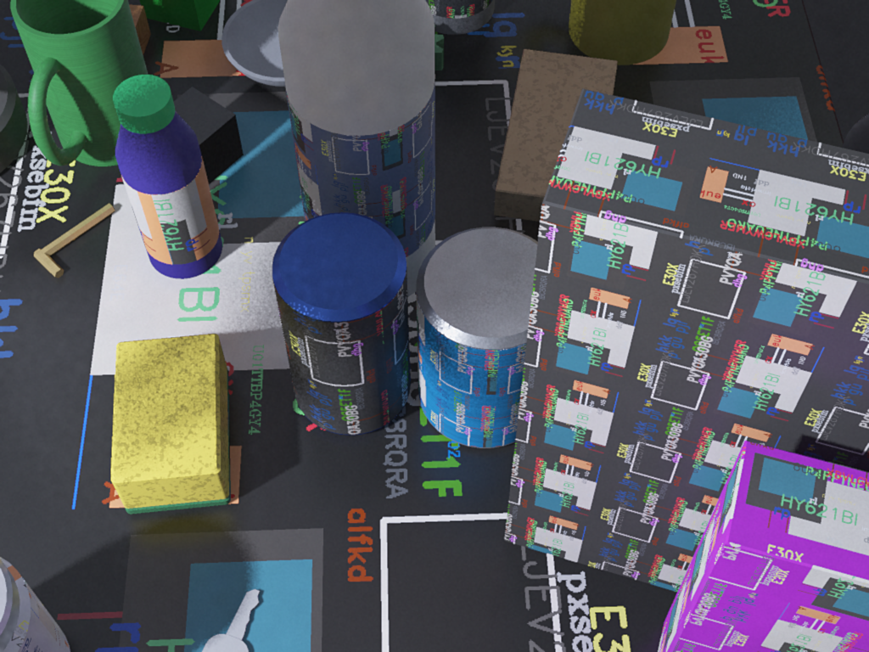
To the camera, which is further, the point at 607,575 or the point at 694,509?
the point at 607,575

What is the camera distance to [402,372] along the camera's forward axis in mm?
661

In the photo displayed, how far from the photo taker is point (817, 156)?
42.5 centimetres

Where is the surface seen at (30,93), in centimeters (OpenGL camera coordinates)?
(-23.1, 13.3, -70.6)

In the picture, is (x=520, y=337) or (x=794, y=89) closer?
(x=520, y=337)

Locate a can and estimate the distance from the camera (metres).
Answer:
(474, 334), 0.592 metres

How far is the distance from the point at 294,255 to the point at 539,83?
0.880 feet

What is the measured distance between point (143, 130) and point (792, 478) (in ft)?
1.24

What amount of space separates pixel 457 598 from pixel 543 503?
0.07 m

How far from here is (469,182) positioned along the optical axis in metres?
0.79

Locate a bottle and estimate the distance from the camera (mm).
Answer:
(165,180), 670 mm

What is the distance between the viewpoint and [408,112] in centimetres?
60.8

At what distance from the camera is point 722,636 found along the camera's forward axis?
19.96 inches

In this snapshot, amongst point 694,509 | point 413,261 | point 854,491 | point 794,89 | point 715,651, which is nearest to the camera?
point 854,491

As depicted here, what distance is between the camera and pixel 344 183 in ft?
2.10

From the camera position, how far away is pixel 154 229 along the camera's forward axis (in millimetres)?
706

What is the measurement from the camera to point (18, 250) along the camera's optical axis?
757mm

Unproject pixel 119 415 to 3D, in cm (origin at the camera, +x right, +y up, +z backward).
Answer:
(-16.5, -4.7, -64.8)

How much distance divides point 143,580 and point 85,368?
13.8 cm
